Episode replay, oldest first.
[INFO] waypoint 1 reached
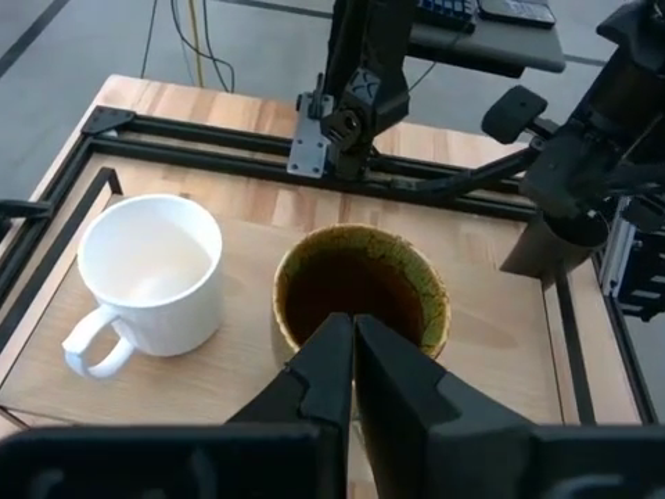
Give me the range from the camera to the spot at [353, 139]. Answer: 0.556m
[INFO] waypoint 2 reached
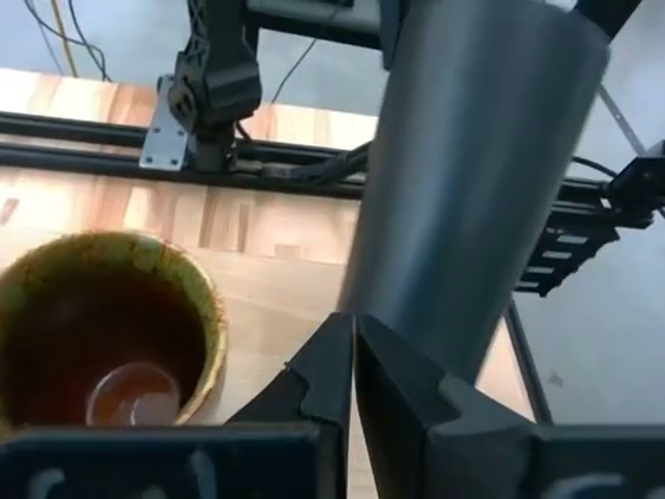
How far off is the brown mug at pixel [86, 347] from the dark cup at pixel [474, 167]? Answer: 0.207m
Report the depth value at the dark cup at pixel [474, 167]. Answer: 0.146m
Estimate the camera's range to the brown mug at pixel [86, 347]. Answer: 0.228m
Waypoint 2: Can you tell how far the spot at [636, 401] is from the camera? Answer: 1.521m
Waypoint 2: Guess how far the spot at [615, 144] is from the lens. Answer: 2.252m
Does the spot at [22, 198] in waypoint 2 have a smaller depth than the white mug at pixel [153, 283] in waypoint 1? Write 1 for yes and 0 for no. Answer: 0
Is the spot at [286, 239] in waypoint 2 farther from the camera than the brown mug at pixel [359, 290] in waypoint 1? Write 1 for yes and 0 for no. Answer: 1
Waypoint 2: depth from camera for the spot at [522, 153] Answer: 0.145m
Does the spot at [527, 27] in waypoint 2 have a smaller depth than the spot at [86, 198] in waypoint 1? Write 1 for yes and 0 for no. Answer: 1
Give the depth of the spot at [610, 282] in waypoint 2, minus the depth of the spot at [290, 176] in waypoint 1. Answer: 1.179m
